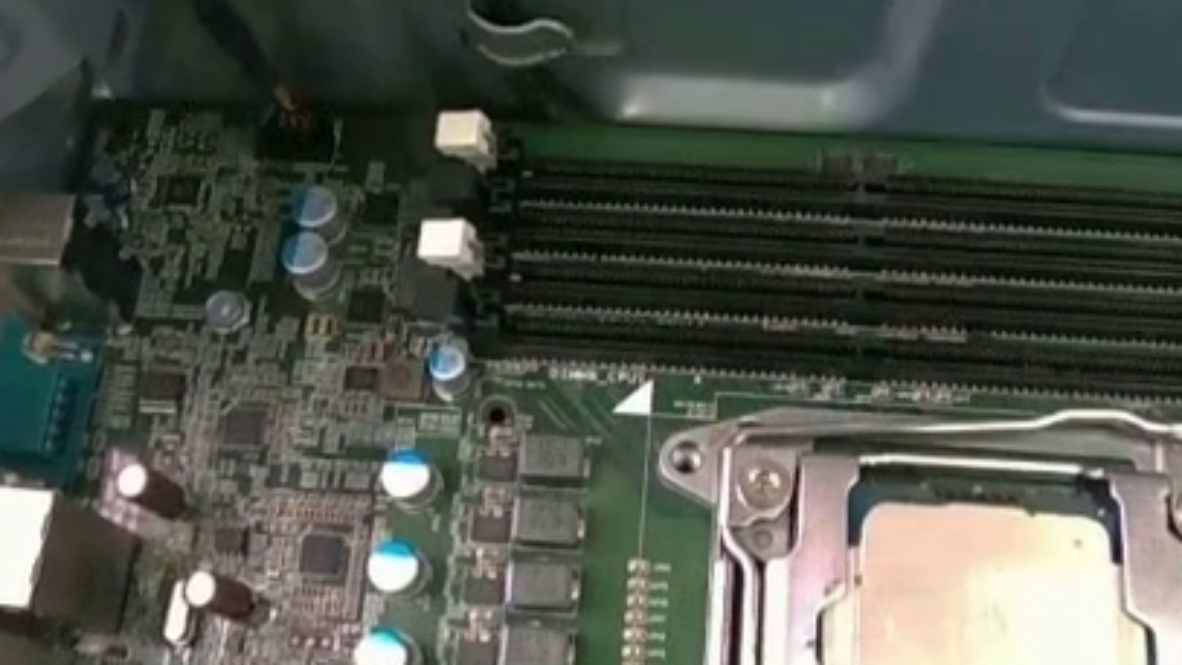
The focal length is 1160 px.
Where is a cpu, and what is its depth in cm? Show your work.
Position in the image: (977, 657)
Opposite edges: (830, 636), (1125, 663)
Size in pixels = sqrt((1125 - 830)^2 + (663 - 636)^2) = 296 px
Actual size ≈ 4.4 cm
Depth = focal length * actual size / size in pixels = 1160 * 4.4 / 296 = 17.2 cm
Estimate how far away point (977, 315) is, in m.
0.195
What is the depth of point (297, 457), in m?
0.195
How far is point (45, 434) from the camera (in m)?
0.191
